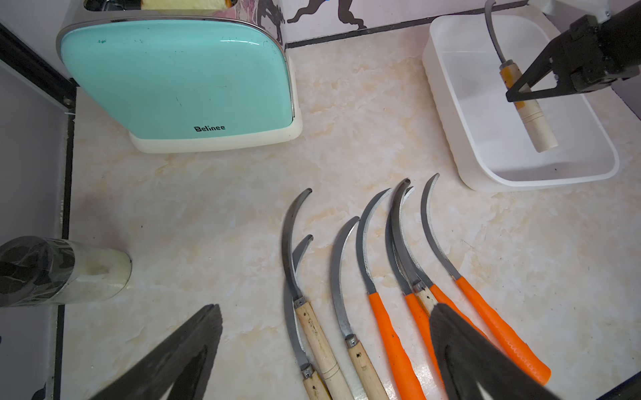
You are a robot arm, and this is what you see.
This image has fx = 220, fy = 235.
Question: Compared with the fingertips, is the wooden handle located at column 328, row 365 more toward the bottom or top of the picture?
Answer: The wooden handle located at column 328, row 365 is nearer the bottom of the picture than the fingertips.

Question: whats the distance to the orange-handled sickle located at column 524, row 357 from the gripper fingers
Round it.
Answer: 0.37 metres, roughly.

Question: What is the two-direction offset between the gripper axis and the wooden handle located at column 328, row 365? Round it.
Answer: Move 0.01 metres to the right and 0.22 metres down.

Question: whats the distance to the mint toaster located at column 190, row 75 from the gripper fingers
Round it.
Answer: 0.28 metres, roughly.

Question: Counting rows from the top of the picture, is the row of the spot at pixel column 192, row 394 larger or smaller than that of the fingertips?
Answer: The row number is larger for the spot at pixel column 192, row 394.

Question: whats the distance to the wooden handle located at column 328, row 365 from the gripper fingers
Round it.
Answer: 0.24 metres, roughly.

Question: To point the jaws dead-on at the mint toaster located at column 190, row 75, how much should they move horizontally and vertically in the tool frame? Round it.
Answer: Aligning the claw with the mint toaster located at column 190, row 75 in the gripper's own frame takes 0.15 metres to the left and 0.08 metres up.

